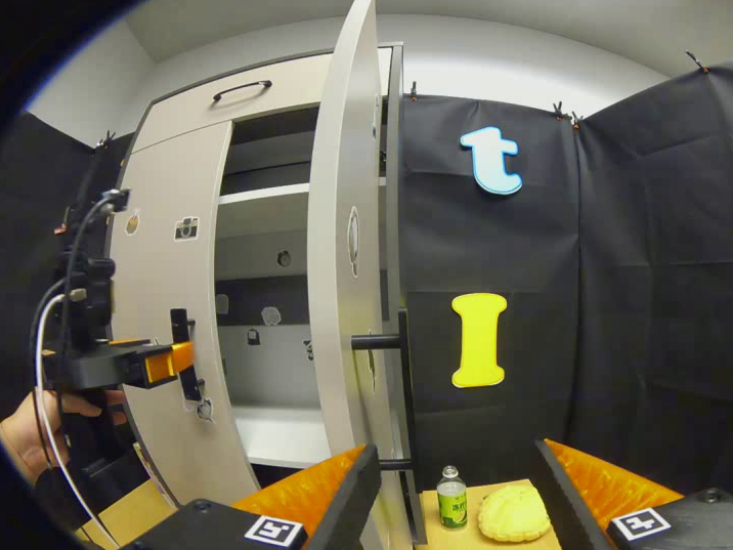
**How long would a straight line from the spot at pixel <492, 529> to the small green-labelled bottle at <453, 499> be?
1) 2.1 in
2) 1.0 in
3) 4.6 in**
3

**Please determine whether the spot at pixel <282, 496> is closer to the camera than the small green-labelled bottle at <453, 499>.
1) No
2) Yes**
2

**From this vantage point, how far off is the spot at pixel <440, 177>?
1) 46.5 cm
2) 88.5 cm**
2

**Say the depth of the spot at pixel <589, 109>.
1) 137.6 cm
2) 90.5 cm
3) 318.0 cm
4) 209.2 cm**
2

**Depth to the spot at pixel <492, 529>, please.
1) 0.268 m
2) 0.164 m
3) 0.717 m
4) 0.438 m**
4

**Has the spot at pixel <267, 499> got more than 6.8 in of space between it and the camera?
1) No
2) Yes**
1

